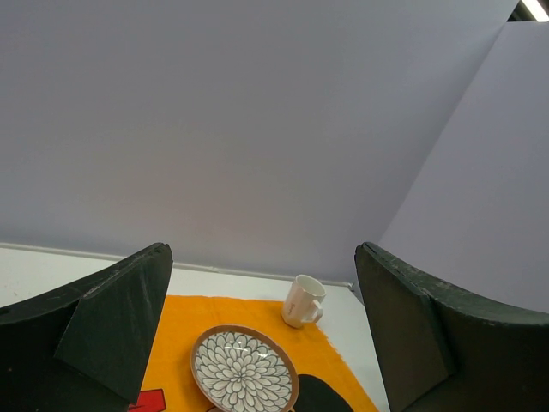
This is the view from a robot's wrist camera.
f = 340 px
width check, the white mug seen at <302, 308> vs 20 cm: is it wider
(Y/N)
N
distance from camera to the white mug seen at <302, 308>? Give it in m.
about 0.790 m
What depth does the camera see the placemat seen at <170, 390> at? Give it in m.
about 0.531 m
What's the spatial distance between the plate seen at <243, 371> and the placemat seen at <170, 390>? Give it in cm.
about 14.1 cm
